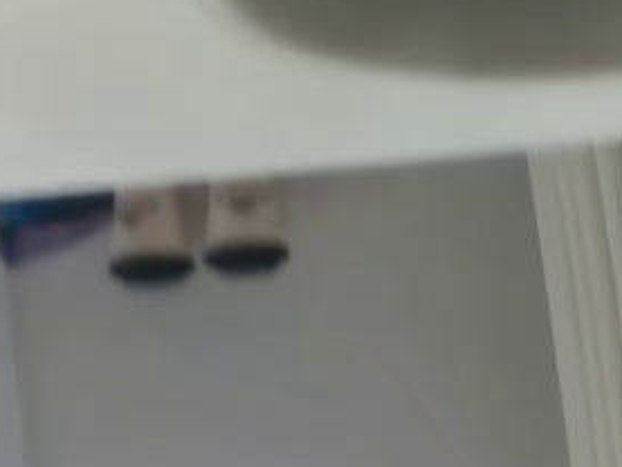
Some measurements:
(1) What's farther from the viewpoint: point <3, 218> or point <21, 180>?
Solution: point <3, 218>
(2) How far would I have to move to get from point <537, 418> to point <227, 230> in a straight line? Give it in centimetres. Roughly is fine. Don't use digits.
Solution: forty-one centimetres
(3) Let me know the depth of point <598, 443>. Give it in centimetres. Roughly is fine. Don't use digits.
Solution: one hundred thirty-seven centimetres
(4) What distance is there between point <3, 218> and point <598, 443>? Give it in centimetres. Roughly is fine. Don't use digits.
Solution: sixty-eight centimetres
